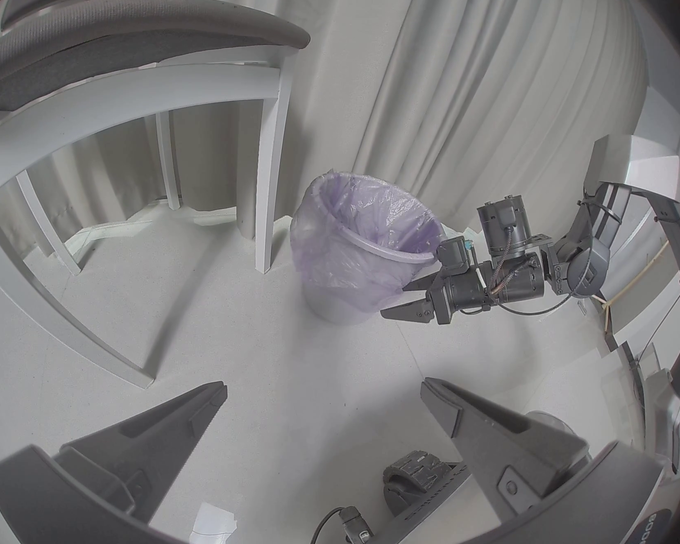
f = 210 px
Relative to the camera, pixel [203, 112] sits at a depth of 33.2 centimetres.
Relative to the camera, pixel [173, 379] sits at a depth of 26.4 centimetres.
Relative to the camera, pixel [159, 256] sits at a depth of 40.3 centimetres.
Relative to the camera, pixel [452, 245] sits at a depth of 24.3 centimetres.
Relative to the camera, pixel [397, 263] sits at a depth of 28.2 centimetres.
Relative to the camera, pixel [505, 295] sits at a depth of 21.8 centimetres.
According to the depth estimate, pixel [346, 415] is 32.5 centimetres from the camera.
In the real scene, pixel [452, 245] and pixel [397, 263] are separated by 7.3 centimetres, point to point.
